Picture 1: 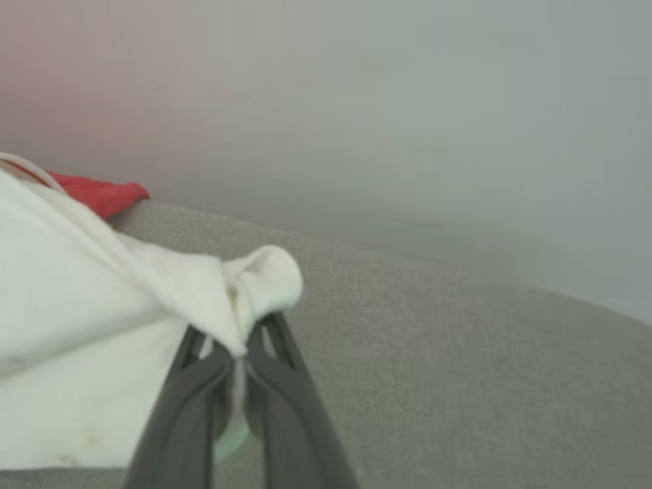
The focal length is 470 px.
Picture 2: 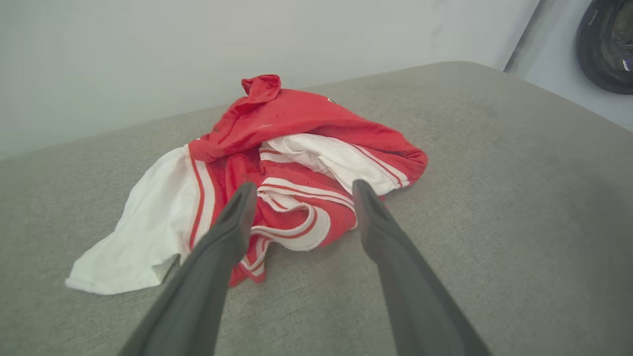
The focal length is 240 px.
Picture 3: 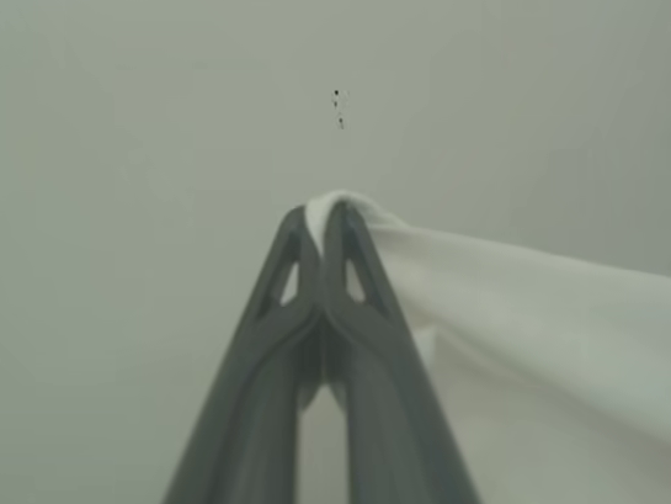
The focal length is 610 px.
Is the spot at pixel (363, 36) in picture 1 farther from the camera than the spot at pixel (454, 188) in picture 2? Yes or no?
Yes.

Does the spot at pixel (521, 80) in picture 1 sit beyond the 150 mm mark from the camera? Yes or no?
Yes.

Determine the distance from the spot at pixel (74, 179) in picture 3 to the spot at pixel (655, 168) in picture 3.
548 mm.

